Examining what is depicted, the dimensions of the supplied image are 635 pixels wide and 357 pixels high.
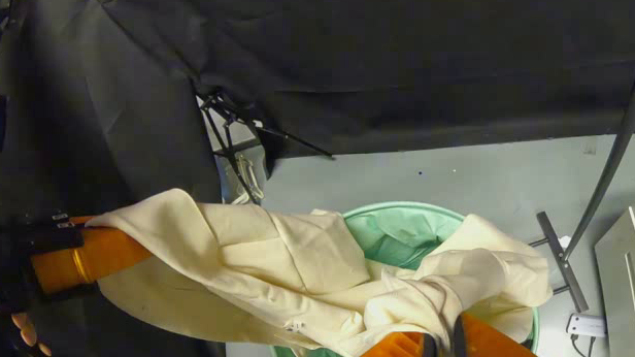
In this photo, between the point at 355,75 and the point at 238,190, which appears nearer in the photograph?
the point at 355,75

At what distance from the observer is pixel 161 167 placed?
974 mm

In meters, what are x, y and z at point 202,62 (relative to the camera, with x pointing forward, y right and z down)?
(0.919, -0.386, -0.384)

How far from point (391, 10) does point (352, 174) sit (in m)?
0.669

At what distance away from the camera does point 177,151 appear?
1.016m

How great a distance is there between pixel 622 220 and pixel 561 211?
0.316 m

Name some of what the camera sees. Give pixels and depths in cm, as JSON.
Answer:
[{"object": "grey floor", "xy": [440, 174], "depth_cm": 100.3}]

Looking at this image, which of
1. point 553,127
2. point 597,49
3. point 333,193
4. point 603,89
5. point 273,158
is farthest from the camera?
point 273,158

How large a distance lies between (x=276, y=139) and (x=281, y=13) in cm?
55.9

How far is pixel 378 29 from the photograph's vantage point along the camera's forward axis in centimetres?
70.0

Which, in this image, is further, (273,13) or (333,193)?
(333,193)

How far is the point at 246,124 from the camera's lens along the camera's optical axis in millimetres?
1086

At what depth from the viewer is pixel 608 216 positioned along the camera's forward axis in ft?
2.150

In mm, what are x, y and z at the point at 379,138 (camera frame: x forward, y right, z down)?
(1070, 206, -150)

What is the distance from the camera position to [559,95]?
2.328 ft

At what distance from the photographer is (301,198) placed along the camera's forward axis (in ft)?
3.985

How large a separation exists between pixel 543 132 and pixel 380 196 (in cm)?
59.6

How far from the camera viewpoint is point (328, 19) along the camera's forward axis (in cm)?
70.5
